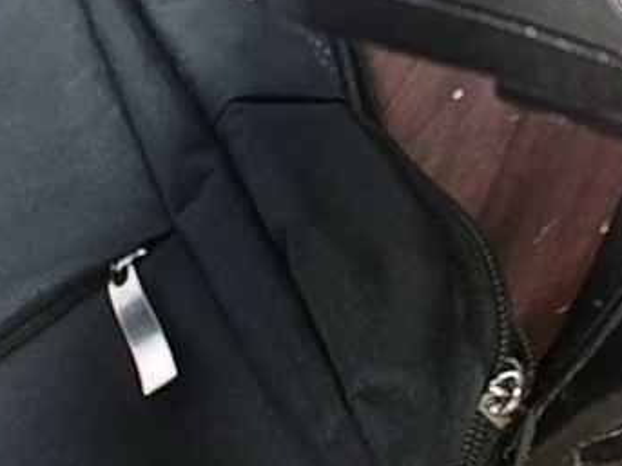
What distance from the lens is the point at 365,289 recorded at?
0.107m

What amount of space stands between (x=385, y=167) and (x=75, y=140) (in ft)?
0.253

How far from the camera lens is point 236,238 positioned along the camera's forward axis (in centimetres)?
11.9

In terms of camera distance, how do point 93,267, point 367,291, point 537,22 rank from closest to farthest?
point 537,22 → point 367,291 → point 93,267

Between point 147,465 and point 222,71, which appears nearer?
point 147,465

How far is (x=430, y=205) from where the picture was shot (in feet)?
0.380

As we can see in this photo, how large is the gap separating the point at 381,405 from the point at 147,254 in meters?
0.058

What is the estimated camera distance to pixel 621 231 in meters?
0.102

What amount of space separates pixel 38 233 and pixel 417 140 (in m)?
0.148

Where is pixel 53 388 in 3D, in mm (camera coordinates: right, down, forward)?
(-56, 33, 121)

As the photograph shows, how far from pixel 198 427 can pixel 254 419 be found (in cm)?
1.1

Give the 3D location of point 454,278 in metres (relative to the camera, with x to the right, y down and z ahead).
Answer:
(0.026, 0.008, 0.108)

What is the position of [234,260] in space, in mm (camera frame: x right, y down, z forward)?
(-15, 5, 117)

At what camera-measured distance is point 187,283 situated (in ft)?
0.395

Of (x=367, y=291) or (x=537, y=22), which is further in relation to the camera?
(x=367, y=291)

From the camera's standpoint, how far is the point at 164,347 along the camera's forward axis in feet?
0.376

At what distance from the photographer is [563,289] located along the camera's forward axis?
194mm

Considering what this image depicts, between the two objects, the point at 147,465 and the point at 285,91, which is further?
the point at 285,91

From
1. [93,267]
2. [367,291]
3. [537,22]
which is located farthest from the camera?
[93,267]

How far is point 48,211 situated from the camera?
0.136m

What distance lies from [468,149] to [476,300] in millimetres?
126

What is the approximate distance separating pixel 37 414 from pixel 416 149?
166 mm

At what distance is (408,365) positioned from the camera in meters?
0.100
